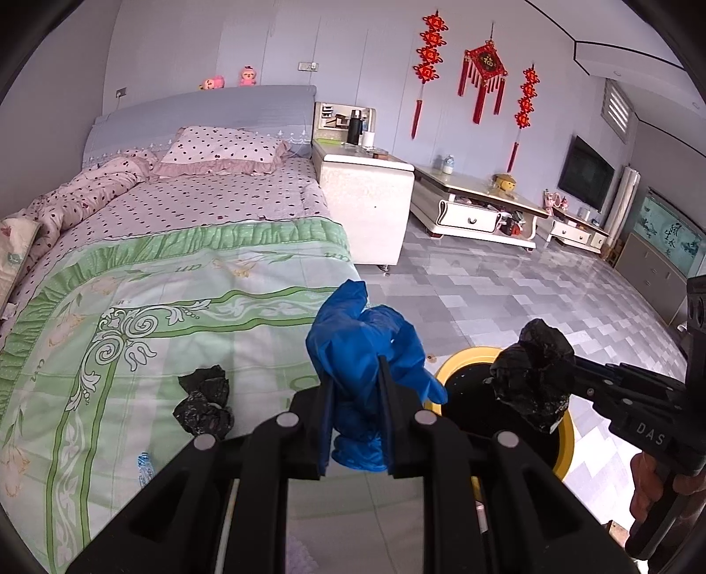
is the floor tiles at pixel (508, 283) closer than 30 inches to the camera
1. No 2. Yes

1

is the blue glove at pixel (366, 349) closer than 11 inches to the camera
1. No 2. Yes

2

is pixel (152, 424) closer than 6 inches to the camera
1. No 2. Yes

1

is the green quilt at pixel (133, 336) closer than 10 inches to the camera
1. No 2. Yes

1

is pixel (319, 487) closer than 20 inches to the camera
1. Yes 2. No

1

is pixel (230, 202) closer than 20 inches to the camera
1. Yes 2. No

2

